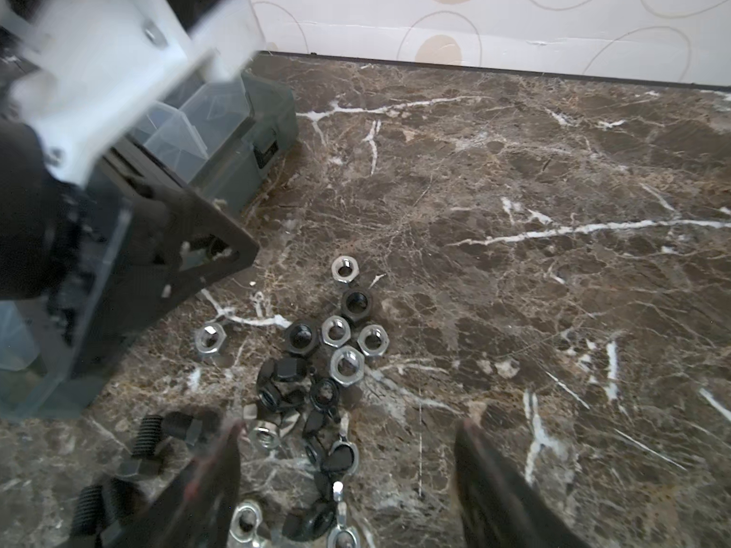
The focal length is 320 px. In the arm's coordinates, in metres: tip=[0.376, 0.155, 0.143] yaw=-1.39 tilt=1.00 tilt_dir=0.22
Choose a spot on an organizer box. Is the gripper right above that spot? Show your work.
Organizer box: at (271, 117)
Where the gripper would land: (359, 453)
Gap right in the image ≈ -0.074 m
Gap up in the image ≈ 0.238 m
Image right, in the arm's axes = (cos(yaw), sin(yaw)) = (cos(-1.39), sin(-1.39)) = (0.180, -0.984)
Image up, in the arm's axes = (-sin(yaw), cos(yaw)) = (0.984, 0.180)
Move = gap right × image right + gap up × image up = -0.074 × (0.180, -0.984) + 0.238 × (0.984, 0.180) = (0.221, 0.116) m
Goal = tip + move = (0.376, 0.155) + (0.221, 0.116) = (0.597, 0.271) m
Length of the move = √(0.221² + 0.116²) = 0.250 m
Lined up (within 0.02 m)? 0.250 ≥ 0.02, so no
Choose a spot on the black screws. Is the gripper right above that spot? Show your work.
Black screws: at (147, 437)
Where the gripper would land: (359, 453)
Gap right in the image ≈ -0.136 m
Gap up in the image ≈ 0.007 m
Image right, in the arm's axes = (cos(yaw), sin(yaw)) = (cos(-1.39), sin(-1.39)) = (0.180, -0.984)
Image up, in the arm's axes = (-sin(yaw), cos(yaw)) = (0.984, 0.180)
Move = gap right × image right + gap up × image up = -0.136 × (0.180, -0.984) + 0.007 × (0.984, 0.180) = (-0.018, 0.135) m
Goal = tip + move = (0.376, 0.155) + (-0.018, 0.135) = (0.358, 0.290) m
Length of the move = √((-0.018)² + 0.135²) = 0.136 m
Lined up (within 0.02 m)? 0.136 ≥ 0.02, so no
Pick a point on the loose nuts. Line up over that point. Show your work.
Loose nuts: at (338, 331)
Where the gripper would land: (359, 453)
Gap right in the image ≈ -0.015 m
Gap up in the image ≈ 0.075 m
Image right, in the arm's axes = (cos(yaw), sin(yaw)) = (cos(-1.39), sin(-1.39)) = (0.180, -0.984)
Image up, in the arm's axes = (-sin(yaw), cos(yaw)) = (0.984, 0.180)
Move = gap right × image right + gap up × image up = -0.015 × (0.180, -0.984) + 0.075 × (0.984, 0.180) = (0.071, 0.028) m
Goal = tip + move = (0.376, 0.155) + (0.071, 0.028) = (0.447, 0.183) m
Length of the move = √(0.071² + 0.028²) = 0.076 m
Already lined up (within 0.02 m)? 0.076 ≥ 0.02, so no
